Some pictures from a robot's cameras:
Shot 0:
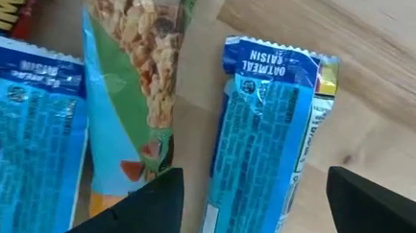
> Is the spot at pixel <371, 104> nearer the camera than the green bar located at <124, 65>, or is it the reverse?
the green bar located at <124, 65>
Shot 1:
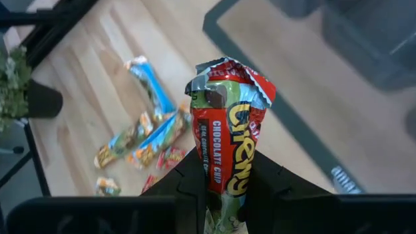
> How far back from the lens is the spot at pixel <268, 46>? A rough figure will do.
313 millimeters
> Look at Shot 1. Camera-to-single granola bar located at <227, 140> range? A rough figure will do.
70 millimeters
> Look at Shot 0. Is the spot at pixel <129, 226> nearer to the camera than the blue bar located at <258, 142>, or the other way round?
the spot at pixel <129, 226>
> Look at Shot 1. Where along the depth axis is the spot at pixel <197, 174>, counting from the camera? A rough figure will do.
71 millimeters
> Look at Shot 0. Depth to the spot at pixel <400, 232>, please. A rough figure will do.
65 millimeters
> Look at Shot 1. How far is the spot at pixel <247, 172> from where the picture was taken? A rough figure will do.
81 millimeters
